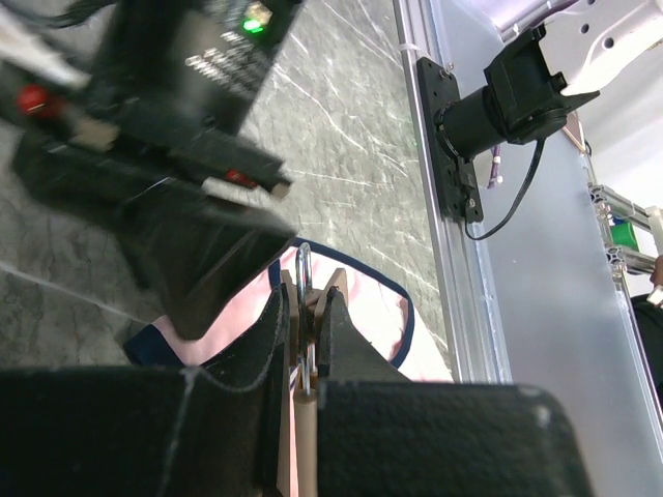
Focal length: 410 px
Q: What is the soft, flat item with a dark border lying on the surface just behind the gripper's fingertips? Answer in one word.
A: cloth
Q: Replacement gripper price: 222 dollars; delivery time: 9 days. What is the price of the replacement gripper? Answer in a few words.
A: 222 dollars
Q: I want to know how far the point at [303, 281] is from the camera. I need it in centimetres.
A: 14.5 cm
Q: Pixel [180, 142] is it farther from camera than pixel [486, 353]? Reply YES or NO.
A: NO
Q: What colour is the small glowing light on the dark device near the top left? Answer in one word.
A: green
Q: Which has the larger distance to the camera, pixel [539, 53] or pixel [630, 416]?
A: Pixel [630, 416]
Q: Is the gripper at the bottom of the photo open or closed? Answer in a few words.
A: closed on a thin object
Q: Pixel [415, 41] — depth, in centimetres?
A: 49.2 cm
